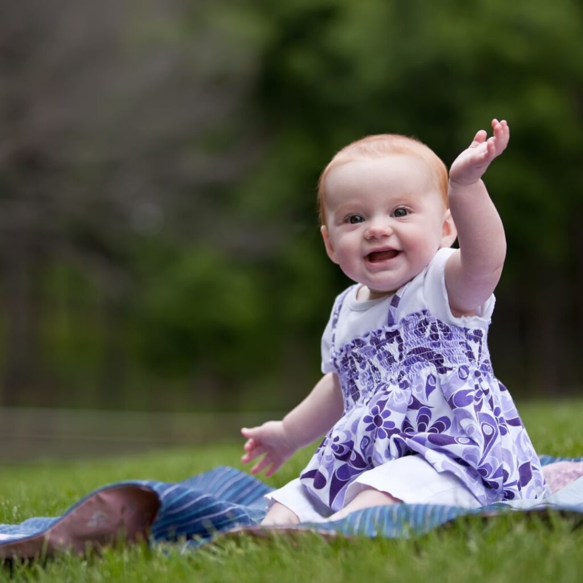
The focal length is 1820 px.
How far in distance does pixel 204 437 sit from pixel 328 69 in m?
7.52

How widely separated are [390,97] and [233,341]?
5.75 metres

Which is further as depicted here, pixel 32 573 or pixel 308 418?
pixel 308 418

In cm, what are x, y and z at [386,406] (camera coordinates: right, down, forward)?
(25, 30, 482)

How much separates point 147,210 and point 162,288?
148 centimetres

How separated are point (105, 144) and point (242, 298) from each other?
15.7ft

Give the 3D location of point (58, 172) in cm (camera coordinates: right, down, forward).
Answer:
(-384, -197, 3006)

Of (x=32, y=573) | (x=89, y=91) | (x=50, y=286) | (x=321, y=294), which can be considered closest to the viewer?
(x=32, y=573)

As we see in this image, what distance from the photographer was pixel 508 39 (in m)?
31.6

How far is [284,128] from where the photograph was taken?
35.7 meters

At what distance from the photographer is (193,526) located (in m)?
4.79

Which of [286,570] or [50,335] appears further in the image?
[50,335]

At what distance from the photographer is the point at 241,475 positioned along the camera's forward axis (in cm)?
649

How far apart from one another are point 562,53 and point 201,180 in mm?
6946

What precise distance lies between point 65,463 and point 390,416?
1505 centimetres

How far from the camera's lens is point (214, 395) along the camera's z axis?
126ft

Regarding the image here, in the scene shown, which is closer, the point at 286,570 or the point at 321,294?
the point at 286,570

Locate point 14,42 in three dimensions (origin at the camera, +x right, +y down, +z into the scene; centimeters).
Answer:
(-416, -373, 2736)

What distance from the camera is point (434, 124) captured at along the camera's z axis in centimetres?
3264

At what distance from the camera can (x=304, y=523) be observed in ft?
13.1

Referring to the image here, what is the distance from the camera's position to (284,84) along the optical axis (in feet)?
119

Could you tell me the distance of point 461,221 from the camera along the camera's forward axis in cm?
453

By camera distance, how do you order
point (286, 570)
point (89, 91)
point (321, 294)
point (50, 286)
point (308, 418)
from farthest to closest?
point (50, 286) → point (321, 294) → point (89, 91) → point (308, 418) → point (286, 570)
